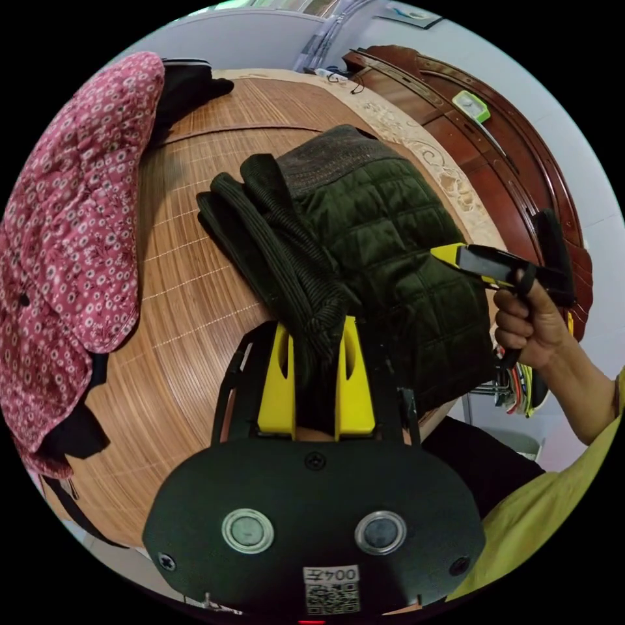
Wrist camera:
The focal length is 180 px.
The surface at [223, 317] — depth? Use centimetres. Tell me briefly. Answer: In this image, the depth of the surface at [223, 317] is roughly 22.8 centimetres.
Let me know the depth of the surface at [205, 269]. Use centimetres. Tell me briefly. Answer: Looking through the camera, the surface at [205, 269] is about 22.8 centimetres away.
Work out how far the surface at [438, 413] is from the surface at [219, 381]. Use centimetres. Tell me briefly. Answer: The surface at [438, 413] and the surface at [219, 381] are 44.4 centimetres apart.
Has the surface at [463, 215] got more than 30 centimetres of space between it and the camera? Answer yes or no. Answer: yes
